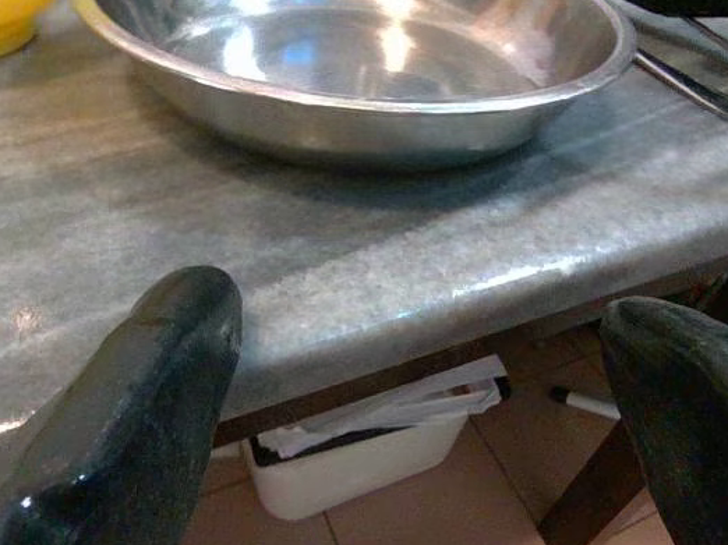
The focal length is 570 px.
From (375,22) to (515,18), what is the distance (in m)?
0.052

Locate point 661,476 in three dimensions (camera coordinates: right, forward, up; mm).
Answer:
(43, 80, -29)

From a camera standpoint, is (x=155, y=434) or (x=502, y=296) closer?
(x=155, y=434)

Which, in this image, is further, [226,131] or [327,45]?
[327,45]

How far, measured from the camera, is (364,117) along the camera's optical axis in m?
0.121

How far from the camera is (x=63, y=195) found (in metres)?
0.133

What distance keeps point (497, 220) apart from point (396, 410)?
518 mm

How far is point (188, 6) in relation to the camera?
0.185 m

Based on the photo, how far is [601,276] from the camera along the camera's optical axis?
14.2 cm

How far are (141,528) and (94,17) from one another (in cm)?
12.0

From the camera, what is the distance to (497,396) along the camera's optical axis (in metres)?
0.673

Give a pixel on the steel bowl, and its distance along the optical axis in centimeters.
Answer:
(347, 50), 20.0 centimeters

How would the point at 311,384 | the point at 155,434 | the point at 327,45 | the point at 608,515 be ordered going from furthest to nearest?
1. the point at 608,515
2. the point at 327,45
3. the point at 311,384
4. the point at 155,434

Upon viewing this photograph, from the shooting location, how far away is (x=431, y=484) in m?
0.834

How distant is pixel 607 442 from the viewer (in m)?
0.624

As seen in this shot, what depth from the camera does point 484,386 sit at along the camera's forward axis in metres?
0.669

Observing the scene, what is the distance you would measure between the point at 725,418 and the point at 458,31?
0.181 meters

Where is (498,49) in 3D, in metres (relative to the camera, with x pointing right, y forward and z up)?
(0.049, 0.202, 0.080)
